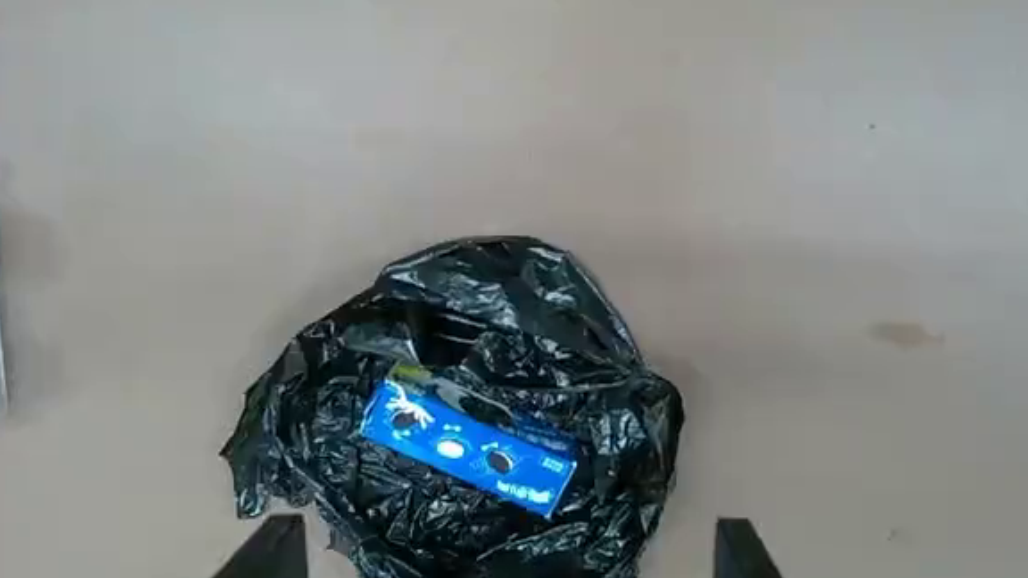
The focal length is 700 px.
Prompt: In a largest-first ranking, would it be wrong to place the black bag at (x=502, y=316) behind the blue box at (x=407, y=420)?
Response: yes

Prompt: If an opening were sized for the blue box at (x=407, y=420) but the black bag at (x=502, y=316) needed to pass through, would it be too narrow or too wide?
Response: too narrow

